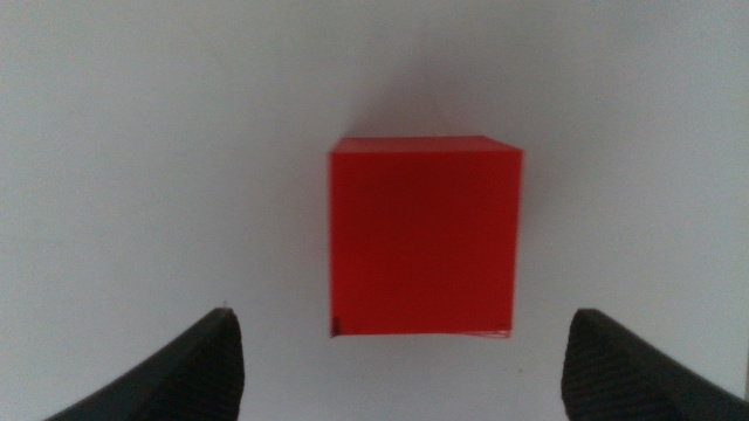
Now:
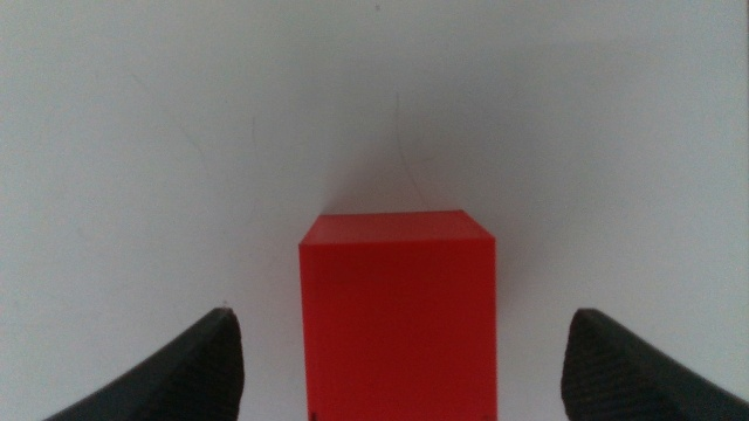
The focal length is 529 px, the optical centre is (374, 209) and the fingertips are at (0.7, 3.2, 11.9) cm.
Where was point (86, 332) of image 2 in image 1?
[105, 249]
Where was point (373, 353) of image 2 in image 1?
[396, 259]
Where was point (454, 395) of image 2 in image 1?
[473, 301]
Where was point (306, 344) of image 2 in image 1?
[331, 250]
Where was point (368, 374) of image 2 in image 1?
[390, 280]
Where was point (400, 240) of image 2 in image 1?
[428, 152]
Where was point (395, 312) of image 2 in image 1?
[419, 220]
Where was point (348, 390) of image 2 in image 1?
[370, 294]
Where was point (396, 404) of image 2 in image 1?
[416, 308]
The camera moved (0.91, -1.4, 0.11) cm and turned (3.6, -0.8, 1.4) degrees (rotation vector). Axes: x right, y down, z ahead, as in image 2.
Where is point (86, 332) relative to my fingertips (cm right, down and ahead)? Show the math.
Same point in image 1: (105, 249)
Lens distortion: small
With the camera's turn undone = (105, 249) rotated by (-3.6, 0.8, -1.4) degrees = (114, 289)
Shift in y = 289 - 332 = -43 px
Pixels from centre = 289 - 209 = 80 px
Depth = (focal length * move down - pixels from centre * move ahead) / shift = (529 * (-1.4) - 80 * 0.11) / (-43) = (-740.6 - 8.8) / (-43) = -749.4 / (-43) = 17.4 cm
Right of the camera = (x - centre x) * depth / focal length = (86 - 374) * 17.4 / 529 = -9.5 cm
Down from the camera = (y - centre y) * depth / focal length = (332 - 209) * 17.4 / 529 = 4.0 cm
Offset = (right, down, depth) - fingertips = (-9.5, 4.0, 17.4) - (0.7, 3.2, 11.9) = (-10.2, 0.8, 5.5) cm
Between the fingers? no
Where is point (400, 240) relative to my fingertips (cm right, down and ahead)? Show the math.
Same point in image 1: (428, 152)
Lens distortion: small
With the camera's turn undone = (428, 152) rotated by (-3.6, 0.8, -1.4) degrees = (434, 184)
Shift in y = 184 - 240 = -56 px
Pixels from centre = 184 - 209 = -25 px
Depth = (focal length * move down - pixels from centre * move ahead) / shift = (529 * (-1.4) - (-25) * 0.11) / (-56) = (-740.6 - (-2.75)) / (-56) = -737.85 / (-56) = 13.2 cm
Right of the camera = (x - centre x) * depth / focal length = (400 - 374) * 13.2 / 529 = 0.6 cm
Down from the camera = (y - centre y) * depth / focal length = (240 - 209) * 13.2 / 529 = 0.8 cm
Offset = (right, down, depth) - fingertips = (0.6, 0.8, 13.2) - (0.7, 3.2, 11.9) = (-0.1, -2.4, 1.3) cm
Between the fingers? no
